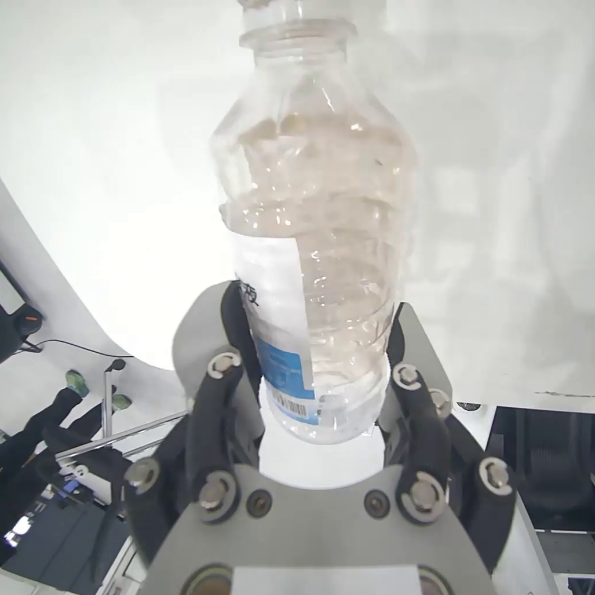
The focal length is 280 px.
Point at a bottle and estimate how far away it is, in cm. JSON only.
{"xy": [311, 158], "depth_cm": 7.0}
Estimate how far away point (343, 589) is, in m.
0.04
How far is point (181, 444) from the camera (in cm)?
7.5
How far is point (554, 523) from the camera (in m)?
0.59
